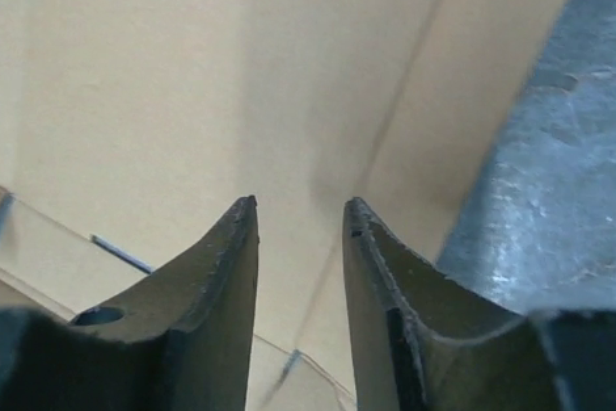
Robot self-check: advance 200 millimetres in gripper direction; still short of the box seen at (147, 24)?
Nope
How much do the fingers need to go left or right to get in line with the box?
Left: 50 millimetres
